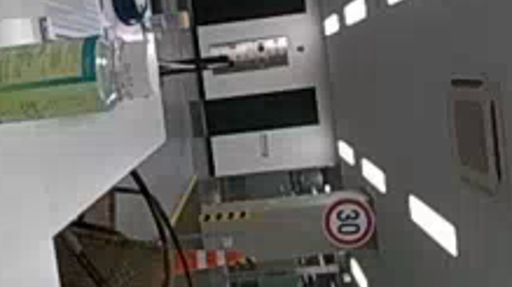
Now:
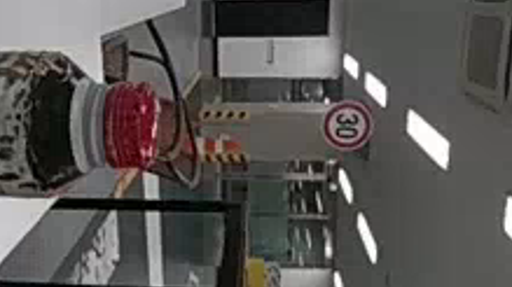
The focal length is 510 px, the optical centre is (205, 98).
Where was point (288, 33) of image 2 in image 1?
[280, 126]
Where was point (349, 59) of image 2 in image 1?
[344, 146]
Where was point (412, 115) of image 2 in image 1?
[414, 201]
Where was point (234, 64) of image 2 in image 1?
[230, 161]
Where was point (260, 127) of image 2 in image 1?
[262, 228]
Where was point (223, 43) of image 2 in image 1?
[216, 141]
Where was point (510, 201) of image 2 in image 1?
out of view
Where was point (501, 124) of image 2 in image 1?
[502, 208]
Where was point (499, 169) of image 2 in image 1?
[509, 254]
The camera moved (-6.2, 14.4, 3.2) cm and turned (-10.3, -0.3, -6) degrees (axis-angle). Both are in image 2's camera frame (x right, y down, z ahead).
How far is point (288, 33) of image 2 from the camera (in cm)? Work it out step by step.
Same point in image 1: (280, 126)
Lens distortion: small
With the camera's turn undone = (280, 126) rotated by (10.3, 0.3, 6) degrees = (285, 42)
Shift in y = 42 − 33 = 9 px, too small to triangulate
Depth ≈ 807.3 cm
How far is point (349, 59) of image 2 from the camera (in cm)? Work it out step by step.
Same point in image 1: (344, 146)
Lens distortion: small
With the camera's turn undone = (344, 146) rotated by (10.3, 0.3, 6) degrees = (345, 69)
Shift in y = 69 − 59 = 10 px
Pixels from centre = 69 − 98 = -29 px
Depth = (focal length × move down − pixels from centre × move ahead) / shift = (510 × 14.4 − (-29) × 3.2) / 10 = (7344 − (-92.8)) / 10 = 7436.8 / 10 = 743.7 cm
